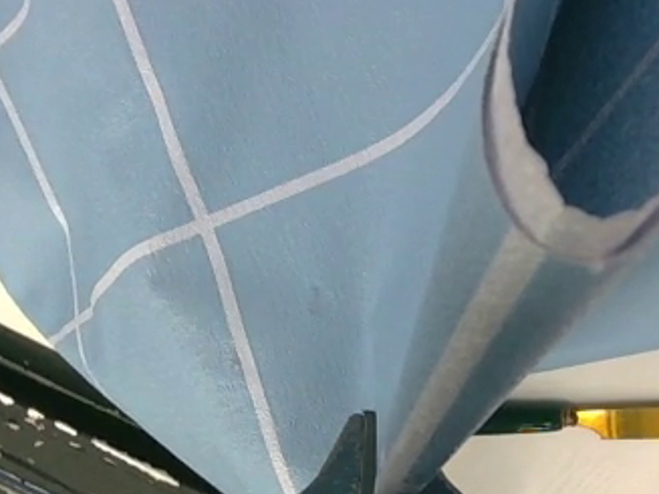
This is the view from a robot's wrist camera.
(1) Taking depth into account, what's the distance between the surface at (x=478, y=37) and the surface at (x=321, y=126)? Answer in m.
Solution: The distance is about 0.055 m.
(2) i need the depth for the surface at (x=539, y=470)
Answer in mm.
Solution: Somewhere near 309 mm.
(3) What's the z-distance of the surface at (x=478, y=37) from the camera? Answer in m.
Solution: The depth is 0.224 m.
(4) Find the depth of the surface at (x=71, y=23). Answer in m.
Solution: Depth: 0.272 m.
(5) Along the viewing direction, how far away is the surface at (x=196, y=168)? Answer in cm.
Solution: Its depth is about 26.6 cm.
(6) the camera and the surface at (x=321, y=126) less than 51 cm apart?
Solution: Yes
